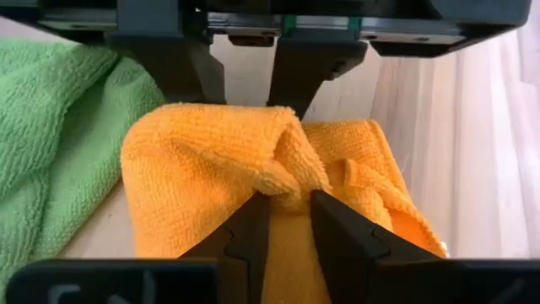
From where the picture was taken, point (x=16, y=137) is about 0.107 m away.
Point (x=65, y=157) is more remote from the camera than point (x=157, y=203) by 0.023 m.
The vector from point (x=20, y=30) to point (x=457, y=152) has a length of 0.264 m.
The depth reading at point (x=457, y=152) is 0.153 m.
